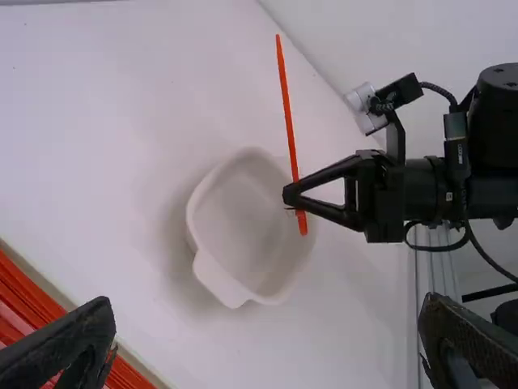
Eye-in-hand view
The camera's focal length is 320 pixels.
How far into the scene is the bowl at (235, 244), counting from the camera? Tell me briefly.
35.9 cm, roughly.
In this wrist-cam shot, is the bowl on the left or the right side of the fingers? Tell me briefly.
I'm going with left.
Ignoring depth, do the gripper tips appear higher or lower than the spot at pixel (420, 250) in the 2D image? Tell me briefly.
The gripper tips are lower in the 2D image.
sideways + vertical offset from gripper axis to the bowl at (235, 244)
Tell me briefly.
It's 3.5 cm to the left and 13.3 cm down.
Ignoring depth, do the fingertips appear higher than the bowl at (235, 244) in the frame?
No.
